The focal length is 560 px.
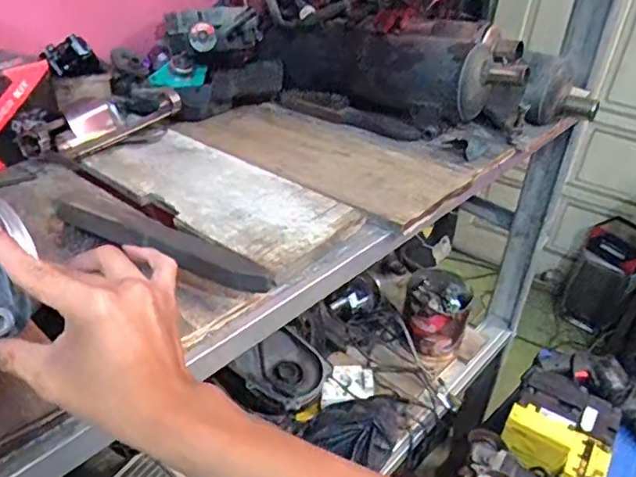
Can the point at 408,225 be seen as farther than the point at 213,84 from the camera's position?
No

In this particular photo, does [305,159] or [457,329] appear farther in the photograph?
[457,329]

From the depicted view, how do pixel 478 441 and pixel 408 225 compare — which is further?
pixel 478 441

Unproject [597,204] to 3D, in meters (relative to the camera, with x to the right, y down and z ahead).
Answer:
(0.998, -0.122, 2.015)

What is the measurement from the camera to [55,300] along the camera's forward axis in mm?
324

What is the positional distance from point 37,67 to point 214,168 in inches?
10.33

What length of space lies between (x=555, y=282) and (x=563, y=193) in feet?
1.12

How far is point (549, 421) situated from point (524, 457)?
0.08 m

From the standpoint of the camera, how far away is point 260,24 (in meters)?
1.06

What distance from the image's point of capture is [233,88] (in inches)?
35.54

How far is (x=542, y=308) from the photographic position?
205.8 cm

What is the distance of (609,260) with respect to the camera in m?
1.94

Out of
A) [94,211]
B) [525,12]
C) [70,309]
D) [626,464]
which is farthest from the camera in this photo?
[525,12]

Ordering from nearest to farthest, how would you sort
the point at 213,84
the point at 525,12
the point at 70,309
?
the point at 70,309 → the point at 213,84 → the point at 525,12

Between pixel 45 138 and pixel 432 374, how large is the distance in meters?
0.86

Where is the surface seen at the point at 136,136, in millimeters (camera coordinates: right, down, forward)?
(-257, -145, 799)

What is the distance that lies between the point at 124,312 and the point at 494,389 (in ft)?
4.47

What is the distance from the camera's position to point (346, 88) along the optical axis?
2.951ft

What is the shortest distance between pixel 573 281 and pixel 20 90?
1.90 meters

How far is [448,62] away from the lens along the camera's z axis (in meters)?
0.79

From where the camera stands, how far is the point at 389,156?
2.626ft

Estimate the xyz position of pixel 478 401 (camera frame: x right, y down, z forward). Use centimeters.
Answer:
(42.8, 43.6, 150.5)

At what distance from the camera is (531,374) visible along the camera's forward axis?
3.774 ft
